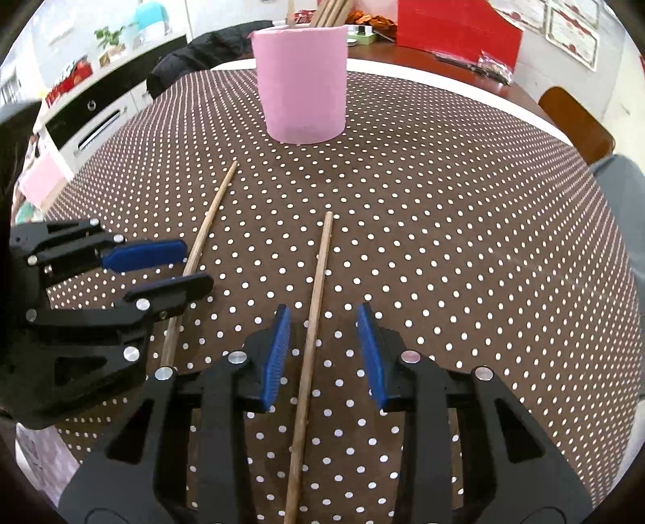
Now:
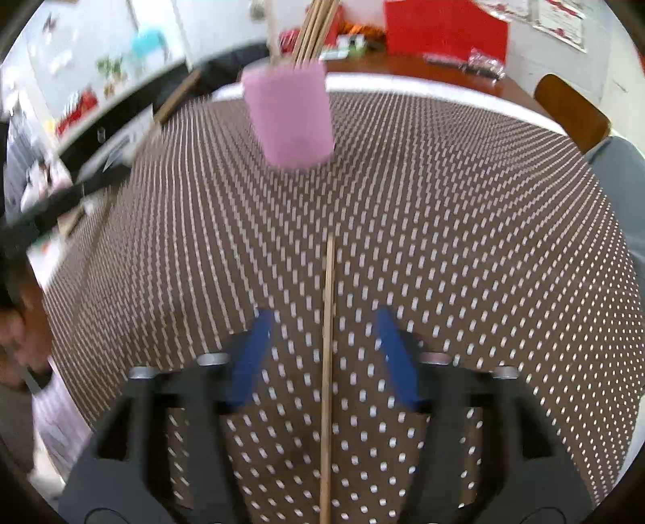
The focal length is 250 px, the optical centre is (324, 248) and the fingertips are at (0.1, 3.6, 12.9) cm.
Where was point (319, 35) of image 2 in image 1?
[342, 8]
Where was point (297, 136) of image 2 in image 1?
[307, 102]
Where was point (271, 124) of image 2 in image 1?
[280, 85]
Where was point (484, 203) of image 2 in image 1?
[487, 196]
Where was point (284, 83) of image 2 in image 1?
[302, 39]
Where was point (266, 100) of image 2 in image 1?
[279, 56]
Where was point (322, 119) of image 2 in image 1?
[337, 88]
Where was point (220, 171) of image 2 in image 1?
[216, 139]
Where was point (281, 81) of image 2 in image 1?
[300, 37]
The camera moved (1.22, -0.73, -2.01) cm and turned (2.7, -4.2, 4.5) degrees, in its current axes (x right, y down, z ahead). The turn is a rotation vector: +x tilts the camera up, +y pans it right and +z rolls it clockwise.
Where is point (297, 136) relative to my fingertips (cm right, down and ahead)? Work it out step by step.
Same point in image 1: (307, 102)
Lens distortion: too large to triangulate
Depth by eye ≈ 21.8 cm
Right of the camera ≈ -2.5 cm
Down from the camera ≈ -10.5 cm
Offset = (right, down, depth) - fingertips = (-2.5, -10.5, 21.8) - (0.1, 3.6, 12.9) = (-2.6, -14.1, 8.9) cm
Between the fingers? no
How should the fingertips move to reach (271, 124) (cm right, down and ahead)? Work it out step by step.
Same point in image 1: (280, 85)
Lens distortion: too large to triangulate
Depth by eye ≈ 21.0 cm
Right of the camera ≈ -5.0 cm
Down from the camera ≈ -11.6 cm
Offset = (right, down, depth) - fingertips = (-5.0, -11.6, 21.0) - (0.1, 3.6, 12.9) = (-5.1, -15.2, 8.1) cm
Between the fingers? no
